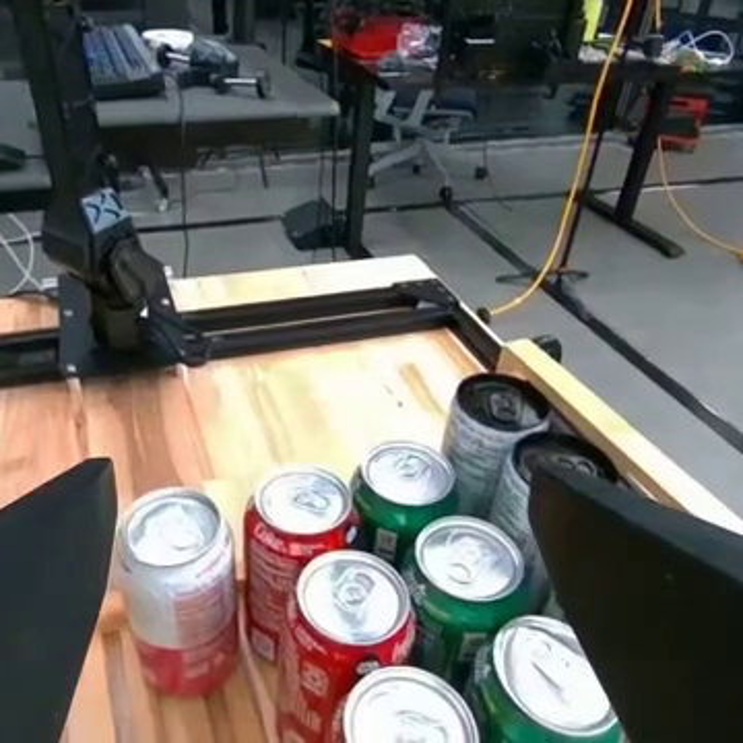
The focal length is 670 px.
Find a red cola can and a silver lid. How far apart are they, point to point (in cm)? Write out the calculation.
Red cola can: at (298, 512), depth ≈ 36.1 cm
Silver lid: at (403, 708), depth ≈ 27.2 cm
Offset across the image ≈ 7.4 cm
Depth offset = 36.1 − 27.2 = 8.9 cm
Distance = √(offset across the image² + depth offset²) = √(7.4² + 8.9²) = 11.6 cm
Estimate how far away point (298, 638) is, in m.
0.314
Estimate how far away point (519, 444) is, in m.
0.360
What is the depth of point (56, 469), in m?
0.565
